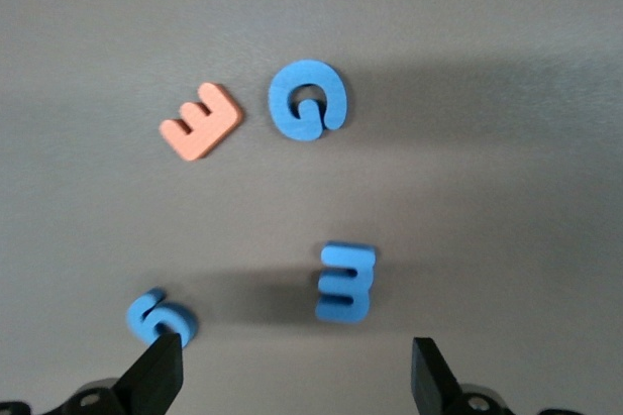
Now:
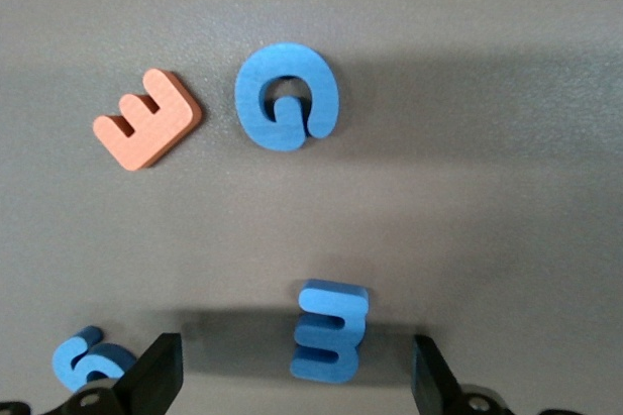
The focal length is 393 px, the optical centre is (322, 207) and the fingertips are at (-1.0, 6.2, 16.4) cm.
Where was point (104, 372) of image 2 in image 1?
[169, 321]
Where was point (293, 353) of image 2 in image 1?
[317, 300]
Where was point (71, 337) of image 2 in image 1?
[141, 296]
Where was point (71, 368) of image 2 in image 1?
[142, 320]
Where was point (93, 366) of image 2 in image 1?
[160, 317]
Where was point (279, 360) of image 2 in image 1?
[306, 307]
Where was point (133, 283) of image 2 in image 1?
[189, 251]
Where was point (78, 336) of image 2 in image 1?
[146, 295]
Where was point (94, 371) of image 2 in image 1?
[161, 320]
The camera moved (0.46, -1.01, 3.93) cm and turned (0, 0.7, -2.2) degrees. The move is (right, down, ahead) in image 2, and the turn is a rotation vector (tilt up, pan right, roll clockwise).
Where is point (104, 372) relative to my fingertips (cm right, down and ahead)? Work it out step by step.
Match in image 1: (169, 321)
Lens distortion: small
Without the rotation = (169, 321) rotated by (0, -0.7, 2.2) degrees = (159, 315)
Parallax in y = 315 - 372 = -57 px
Pixels from centre = 315 - 207 = 108 px
Depth = (focal length * move down - pixels from centre * move ahead) / parallax = (393 * (-1.01) - 108 * 3.93) / (-57) = (-396.93 - 424.44) / (-57) = -821.37 / (-57) = 14.4 cm
Right of the camera = (x - centre x) * depth / focal length = (104 - 322) * 14.4 / 393 = -8.0 cm
Down from the camera = (y - centre y) * depth / focal length = (372 - 207) * 14.4 / 393 = 6.0 cm
Offset = (right, down, depth) - fingertips = (-8.0, 6.0, 14.4) - (-1.0, 6.2, 16.4) = (-7.0, -0.2, -2.0) cm
If I closed now, would that point be between the fingertips? no
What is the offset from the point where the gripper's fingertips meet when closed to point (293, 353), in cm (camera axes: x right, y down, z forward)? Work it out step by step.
Match in image 1: (317, 300)
Lens distortion: small
Without the rotation = (317, 300) rotated by (0, -0.7, 2.2) degrees = (309, 300)
Parallax in y = 300 - 353 = -53 px
Pixels from centre = 300 - 207 = 93 px
Depth = (focal length * move down - pixels from centre * move ahead) / parallax = (393 * (-1.01) - 93 * 3.93) / (-53) = (-396.93 - 365.49) / (-53) = -762.42 / (-53) = 14.4 cm
Right of the camera = (x - centre x) * depth / focal length = (293 - 322) * 14.4 / 393 = -1.1 cm
Down from the camera = (y - centre y) * depth / focal length = (353 - 207) * 14.4 / 393 = 5.3 cm
Offset = (right, down, depth) - fingertips = (-1.1, 5.3, 14.4) - (-1.0, 6.2, 16.4) = (-0.1, -0.9, -2.0) cm
If I closed now, would that point be between the fingertips? maybe
